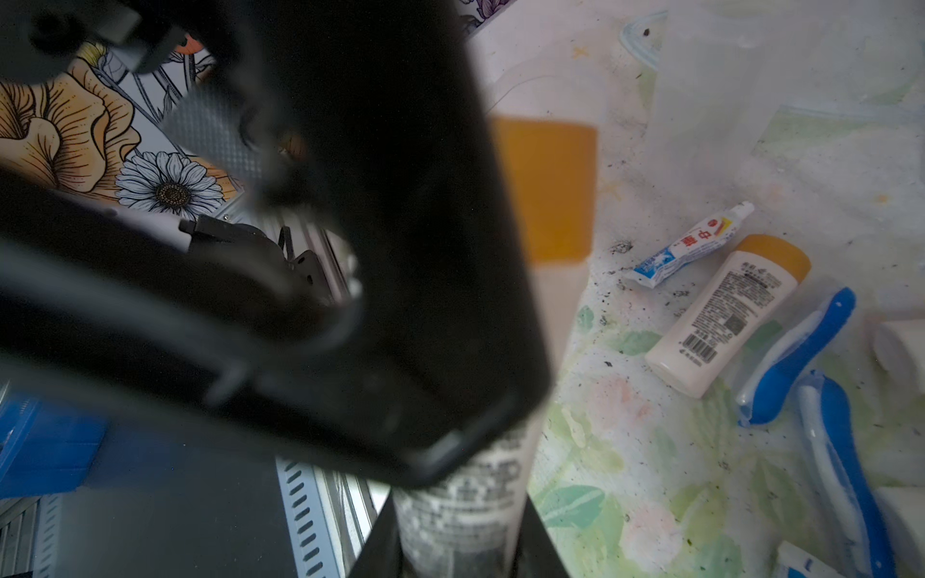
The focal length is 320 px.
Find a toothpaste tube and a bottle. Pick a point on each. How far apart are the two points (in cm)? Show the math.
Toothpaste tube: pixel (708, 235), depth ~ 25.1 cm
Bottle: pixel (766, 268), depth ~ 21.3 cm
Offset across the image ~ 2.8 cm
Depth offset = 25.1 - 21.3 = 3.8 cm
Distance = sqrt(offset across the image**2 + depth offset**2) = sqrt(2.8**2 + 3.8**2) = 4.7 cm
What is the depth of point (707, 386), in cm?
21.8
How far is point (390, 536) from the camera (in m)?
0.06
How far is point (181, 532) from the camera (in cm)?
34.1
